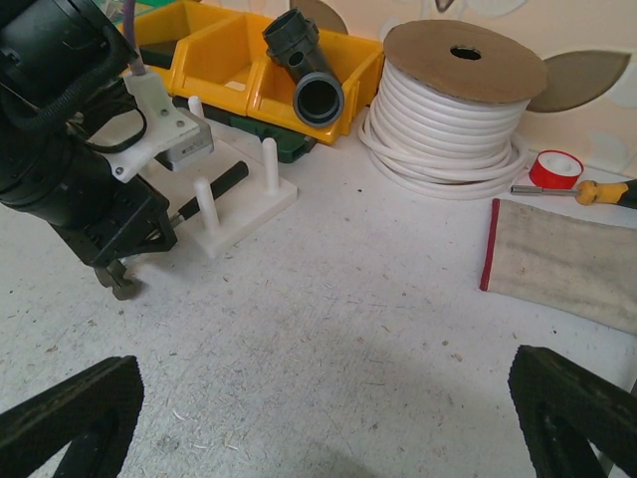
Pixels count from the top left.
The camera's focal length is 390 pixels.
(1) Depth reading at the screwdriver at (589,193)?
Solution: 16.2 in
(2) How far to the side of the end effector does the screwdriver at (589,193) lie?
Solution: right by 11.3 in
(3) Sideways, where's the cloth at (569,264) compared to the fingertips?
Solution: right by 8.8 in
(4) Along the approach direction, how far is the cloth at (569,264) past the fingertips?
Solution: 9.1 in
